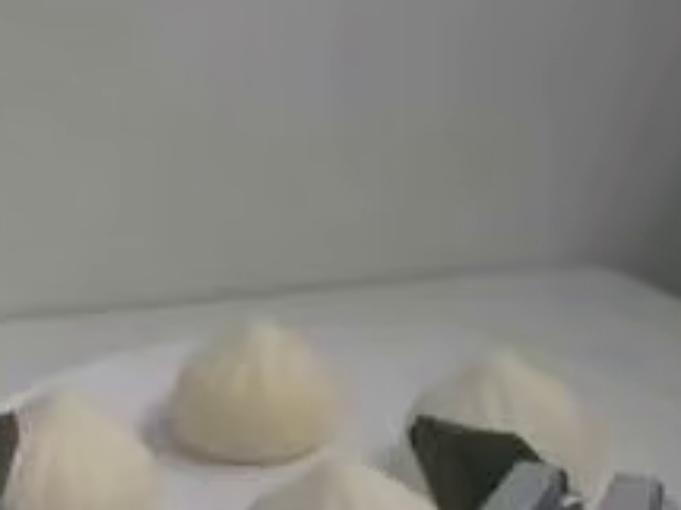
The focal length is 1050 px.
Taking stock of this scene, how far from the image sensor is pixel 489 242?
0.800 metres

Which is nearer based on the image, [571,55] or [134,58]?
[134,58]

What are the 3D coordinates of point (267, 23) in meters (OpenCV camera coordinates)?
(-0.050, -0.156, 0.703)

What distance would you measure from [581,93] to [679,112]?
83mm

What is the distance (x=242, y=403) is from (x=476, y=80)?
376 millimetres

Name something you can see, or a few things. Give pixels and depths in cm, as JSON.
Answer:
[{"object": "baozi", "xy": [254, 388], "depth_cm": 47.1}]

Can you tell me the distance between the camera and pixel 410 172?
2.510ft

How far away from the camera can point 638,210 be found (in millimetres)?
834

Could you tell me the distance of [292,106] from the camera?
0.723 metres

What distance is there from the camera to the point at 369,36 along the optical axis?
2.388 ft

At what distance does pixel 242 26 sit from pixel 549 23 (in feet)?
0.735

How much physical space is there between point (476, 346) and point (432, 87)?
0.702 feet

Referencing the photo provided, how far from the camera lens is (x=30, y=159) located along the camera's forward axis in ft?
2.216

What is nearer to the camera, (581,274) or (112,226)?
(112,226)

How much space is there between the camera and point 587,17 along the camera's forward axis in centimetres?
77.8

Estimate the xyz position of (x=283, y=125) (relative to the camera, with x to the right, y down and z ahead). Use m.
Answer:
(-0.041, -0.090, 0.725)

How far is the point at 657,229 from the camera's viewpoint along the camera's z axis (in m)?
0.844
